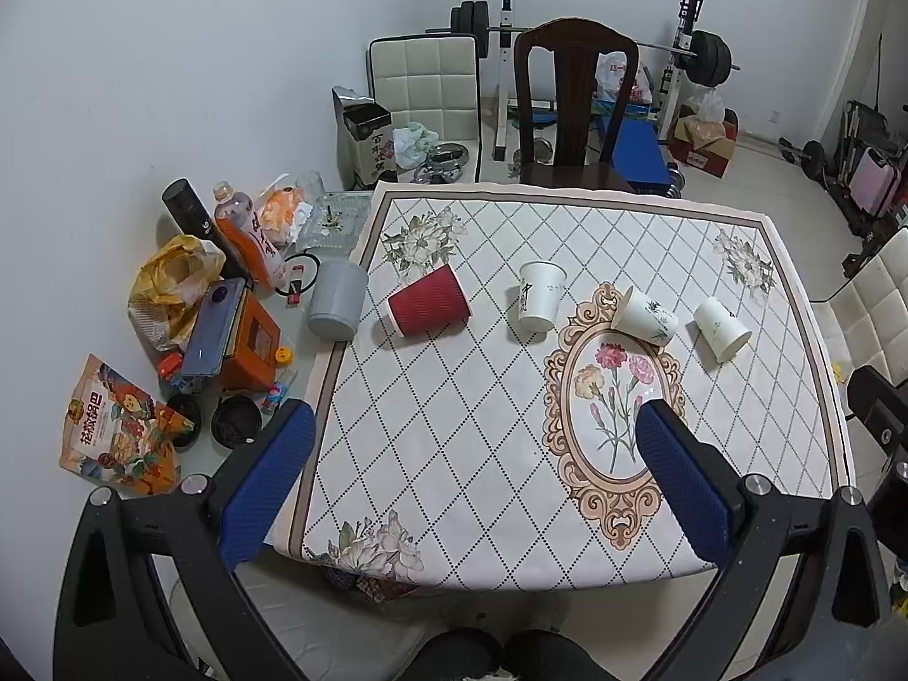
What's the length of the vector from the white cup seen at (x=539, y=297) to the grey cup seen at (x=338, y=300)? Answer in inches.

11.3

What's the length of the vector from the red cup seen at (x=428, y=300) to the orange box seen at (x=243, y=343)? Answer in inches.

10.5

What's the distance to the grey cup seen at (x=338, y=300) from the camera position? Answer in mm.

539

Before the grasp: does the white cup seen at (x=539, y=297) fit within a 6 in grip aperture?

Yes.

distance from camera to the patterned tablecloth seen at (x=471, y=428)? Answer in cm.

49.0

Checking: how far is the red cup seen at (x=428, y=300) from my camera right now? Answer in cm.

53.1

